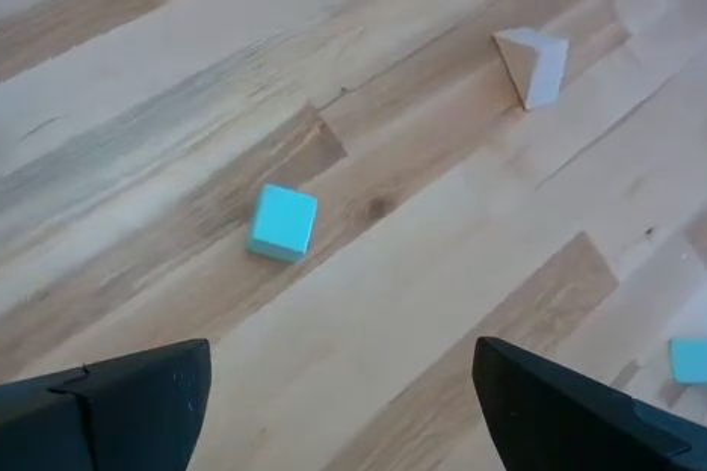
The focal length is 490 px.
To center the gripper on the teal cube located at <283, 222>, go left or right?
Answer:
left
